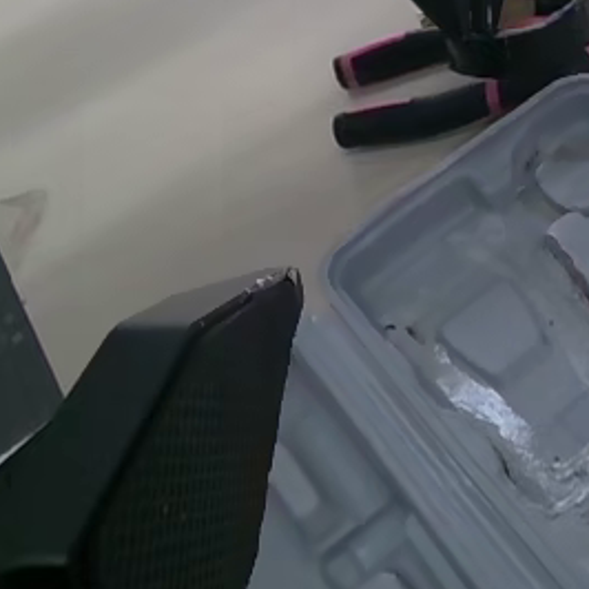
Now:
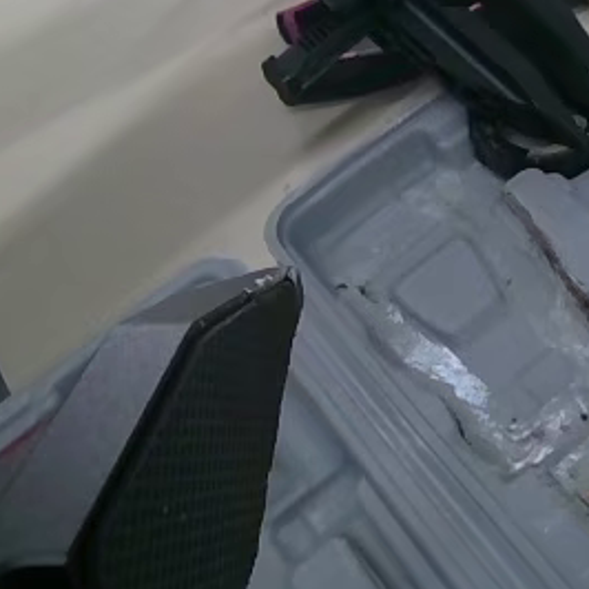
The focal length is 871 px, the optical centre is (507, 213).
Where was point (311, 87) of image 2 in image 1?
[365, 131]
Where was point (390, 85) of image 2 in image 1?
[441, 133]
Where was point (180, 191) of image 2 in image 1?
[234, 231]
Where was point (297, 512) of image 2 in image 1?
[346, 547]
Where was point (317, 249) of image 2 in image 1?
[367, 290]
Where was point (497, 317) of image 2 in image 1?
[540, 358]
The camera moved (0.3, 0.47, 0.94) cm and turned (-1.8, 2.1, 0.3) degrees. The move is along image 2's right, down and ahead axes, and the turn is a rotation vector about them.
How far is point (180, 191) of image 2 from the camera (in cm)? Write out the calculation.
Same point in image 1: (234, 231)
Lens distortion: small
With the camera's turn undone = (234, 231) rotated by (1.8, -2.1, -0.3) degrees = (199, 205)
Parallax in x = 199 − 180 = 19 px
Pixels from centre = 199 − 507 = -308 px
Depth = (focal length × move right − pixels from centre × move ahead) / parallax = (871 × 0.3 − (-308) × 0.94) / 19 = (261.3 − (-289.52)) / 19 = 550.82 / 19 = 29.0 cm
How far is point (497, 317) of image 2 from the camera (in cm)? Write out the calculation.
Same point in image 1: (540, 358)
Lens distortion: small
With the camera's turn undone = (540, 358) rotated by (1.8, -2.1, -0.3) degrees = (509, 330)
Parallax in y = 330 − 317 = 13 px
Pixels from centre = 330 − 213 = 117 px
Depth = (focal length × move down − pixels from centre × move ahead) / parallax = (871 × 0.47 − 117 × 0.94) / 13 = (409.37 − 109.98) / 13 = 299.39 / 13 = 23.0 cm
